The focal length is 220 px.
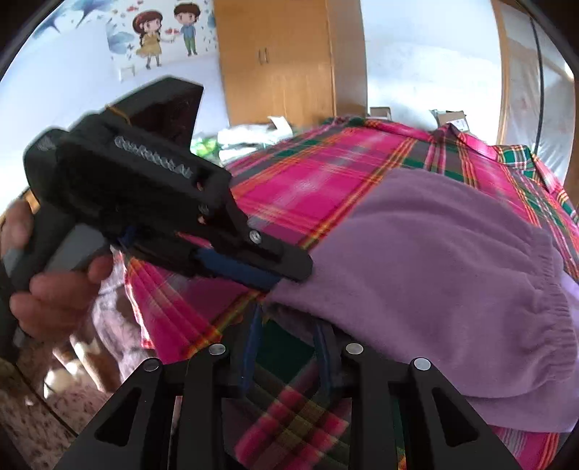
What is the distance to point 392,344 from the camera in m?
0.089

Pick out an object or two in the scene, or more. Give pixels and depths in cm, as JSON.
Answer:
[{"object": "bedspread", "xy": [326, 174], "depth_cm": 29.7}, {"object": "wooden wardrobe", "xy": [282, 62], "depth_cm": 88.6}]

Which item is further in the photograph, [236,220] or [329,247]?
[329,247]

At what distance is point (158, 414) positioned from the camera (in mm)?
46

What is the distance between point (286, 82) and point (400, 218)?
120.3 cm

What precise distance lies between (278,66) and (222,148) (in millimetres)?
584

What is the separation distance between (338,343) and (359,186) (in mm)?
223

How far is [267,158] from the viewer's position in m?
0.369

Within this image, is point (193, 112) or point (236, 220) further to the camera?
point (193, 112)

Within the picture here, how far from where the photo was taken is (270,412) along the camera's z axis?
0.094m

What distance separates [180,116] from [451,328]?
0.205m

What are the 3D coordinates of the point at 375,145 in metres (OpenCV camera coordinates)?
(0.175, -0.209, 0.393)

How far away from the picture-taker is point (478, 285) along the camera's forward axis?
0.098 meters

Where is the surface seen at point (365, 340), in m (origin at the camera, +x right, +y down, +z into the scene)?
(0.035, 0.042, 0.091)

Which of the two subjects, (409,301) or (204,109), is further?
(204,109)

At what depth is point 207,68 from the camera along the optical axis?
41.31 inches

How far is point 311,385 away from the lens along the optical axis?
0.103 metres

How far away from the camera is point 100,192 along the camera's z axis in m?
0.080
